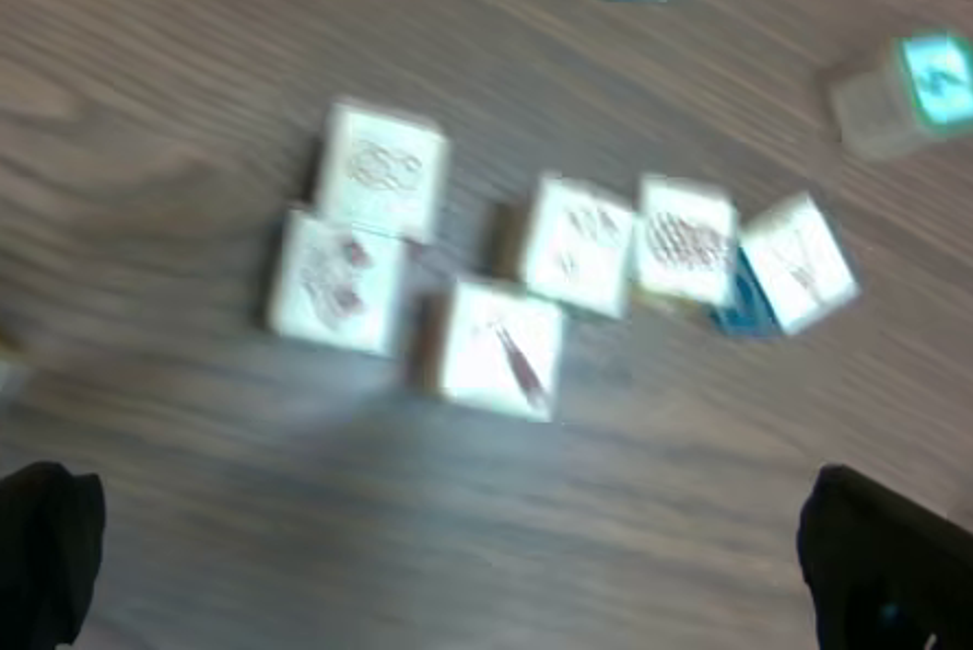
Query: Closer to the jaws, the X-marked cube at (569, 254) or is it the cream cube at (331, 309)?
Result: The cream cube.
